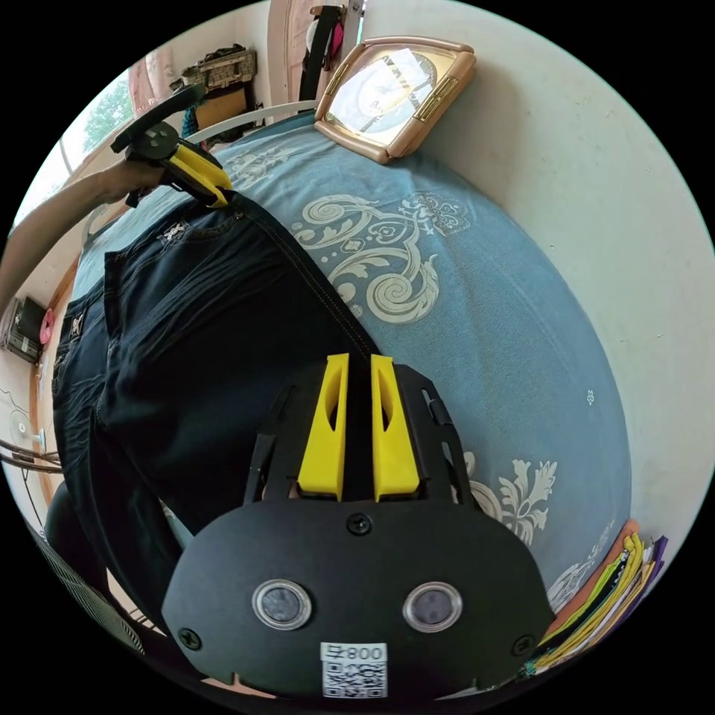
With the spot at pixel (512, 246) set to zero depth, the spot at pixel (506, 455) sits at -8 cm.
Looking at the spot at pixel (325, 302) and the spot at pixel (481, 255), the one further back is the spot at pixel (481, 255).
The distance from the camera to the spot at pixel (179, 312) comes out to 17 cm.
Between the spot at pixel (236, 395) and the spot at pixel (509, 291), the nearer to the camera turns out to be the spot at pixel (236, 395).
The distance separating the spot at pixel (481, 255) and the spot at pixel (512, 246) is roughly 9 cm.
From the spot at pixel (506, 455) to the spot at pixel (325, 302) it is 23 cm.
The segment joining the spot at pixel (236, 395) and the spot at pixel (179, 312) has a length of 12 cm.
